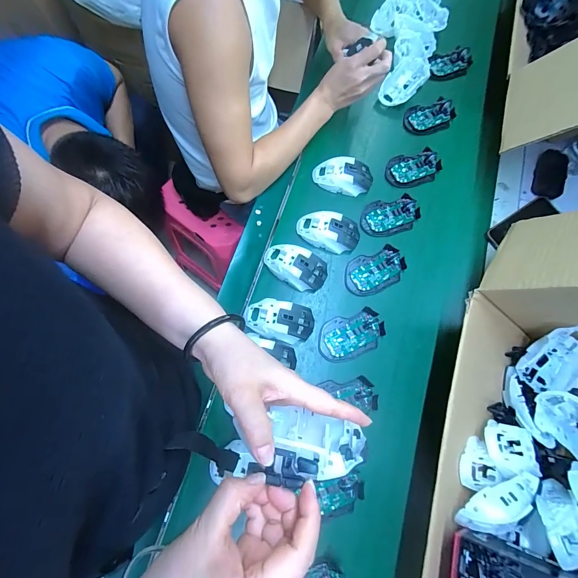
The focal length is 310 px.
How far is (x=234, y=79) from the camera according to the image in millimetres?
491

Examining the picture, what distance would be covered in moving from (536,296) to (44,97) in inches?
38.95

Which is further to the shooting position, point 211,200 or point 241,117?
point 211,200

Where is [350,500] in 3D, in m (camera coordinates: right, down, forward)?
(0.091, 0.314, 0.467)

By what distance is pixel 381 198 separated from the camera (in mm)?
622

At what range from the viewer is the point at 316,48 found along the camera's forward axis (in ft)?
2.427

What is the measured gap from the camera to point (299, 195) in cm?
62.4

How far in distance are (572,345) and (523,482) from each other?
0.702ft

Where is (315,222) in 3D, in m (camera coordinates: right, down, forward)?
(0.048, -0.123, 0.579)

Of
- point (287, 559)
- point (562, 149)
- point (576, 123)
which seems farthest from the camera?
point (562, 149)

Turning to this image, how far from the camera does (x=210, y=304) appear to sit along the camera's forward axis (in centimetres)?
28.3

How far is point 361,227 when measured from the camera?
600 mm

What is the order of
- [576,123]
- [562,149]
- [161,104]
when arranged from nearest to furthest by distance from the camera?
[576,123] < [161,104] < [562,149]

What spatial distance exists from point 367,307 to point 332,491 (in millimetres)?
291

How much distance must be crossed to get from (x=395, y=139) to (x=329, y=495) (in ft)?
2.223

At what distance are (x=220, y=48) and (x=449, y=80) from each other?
549 mm

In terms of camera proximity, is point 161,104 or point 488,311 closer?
point 488,311

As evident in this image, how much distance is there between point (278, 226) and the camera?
0.608 m

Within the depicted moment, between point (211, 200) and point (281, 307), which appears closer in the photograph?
point (281, 307)

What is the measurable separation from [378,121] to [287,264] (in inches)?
16.33

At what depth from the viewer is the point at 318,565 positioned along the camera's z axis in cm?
44.1

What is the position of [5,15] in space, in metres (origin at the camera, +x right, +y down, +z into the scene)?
(-0.963, -0.929, 1.068)

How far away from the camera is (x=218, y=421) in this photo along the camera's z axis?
49.4 centimetres
